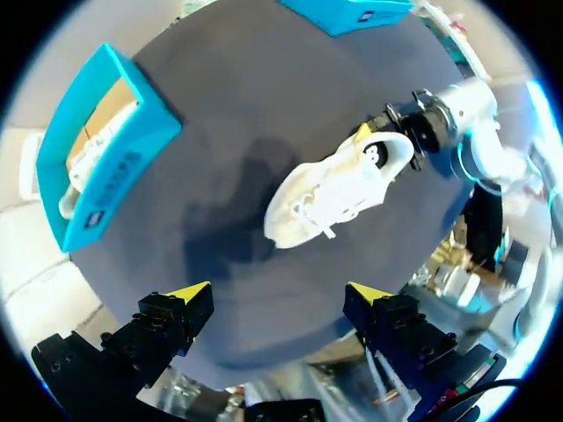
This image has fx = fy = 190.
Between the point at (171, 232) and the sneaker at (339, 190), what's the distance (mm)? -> I get 320 millimeters.
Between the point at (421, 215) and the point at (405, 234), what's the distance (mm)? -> I get 76 millimeters.
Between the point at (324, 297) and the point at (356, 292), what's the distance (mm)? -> I get 347 millimeters.
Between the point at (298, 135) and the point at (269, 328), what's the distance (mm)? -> I get 434 millimeters.
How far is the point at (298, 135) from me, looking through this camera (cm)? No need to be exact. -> That's 32 centimeters.
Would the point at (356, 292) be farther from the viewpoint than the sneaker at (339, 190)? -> No
